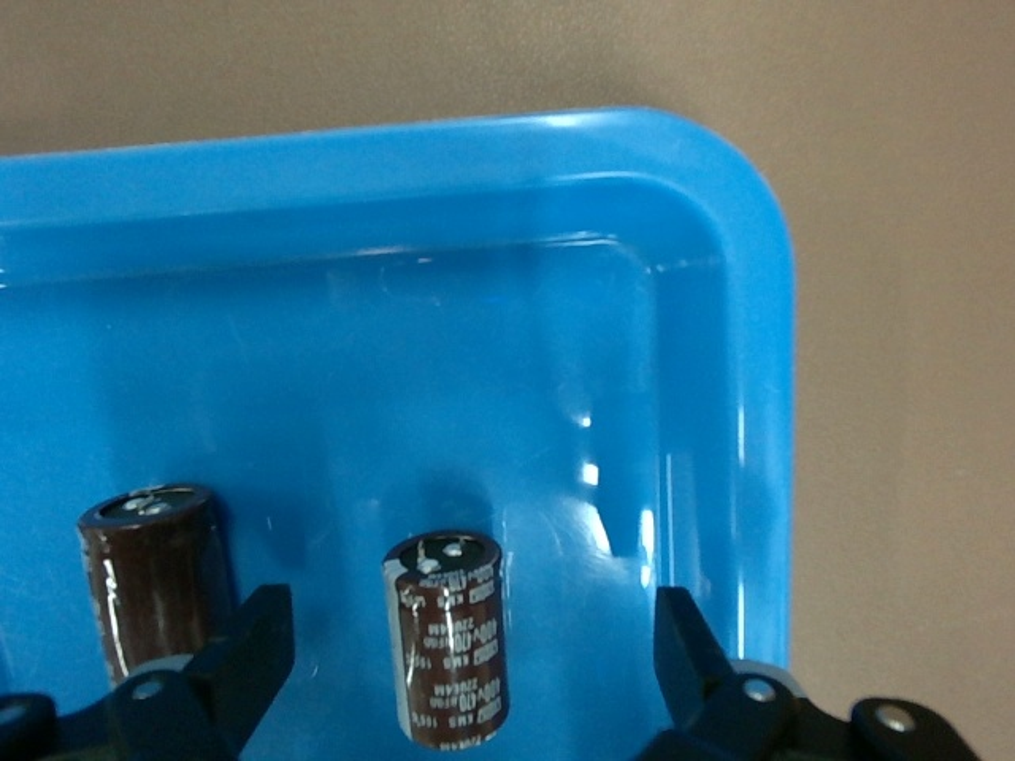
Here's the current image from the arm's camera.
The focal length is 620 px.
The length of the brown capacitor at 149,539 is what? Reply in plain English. 1.7 inches, roughly.
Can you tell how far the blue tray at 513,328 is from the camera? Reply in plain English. About 6.3 inches from the camera.
